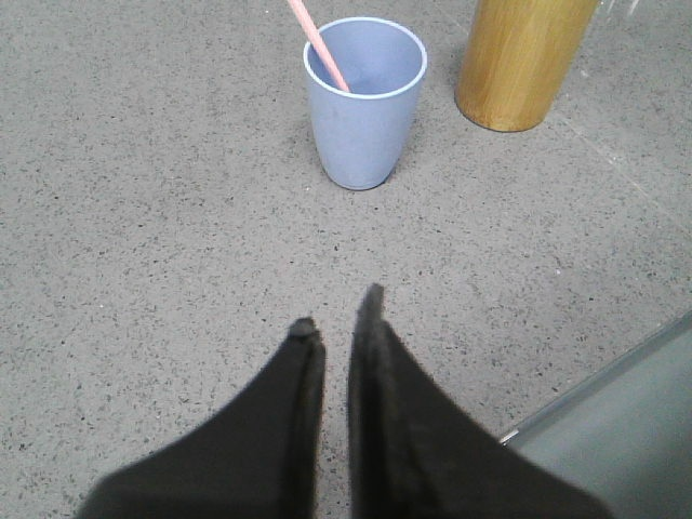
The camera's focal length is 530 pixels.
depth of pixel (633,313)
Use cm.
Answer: I'd estimate 35.6 cm.
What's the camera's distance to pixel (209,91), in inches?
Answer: It's 18.5 in away.
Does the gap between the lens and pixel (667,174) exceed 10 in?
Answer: yes
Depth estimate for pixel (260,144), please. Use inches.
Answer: Close to 17.1 in.
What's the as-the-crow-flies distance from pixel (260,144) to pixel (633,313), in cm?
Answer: roughly 30.1 cm
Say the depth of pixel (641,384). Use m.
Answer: About 0.329 m from the camera.
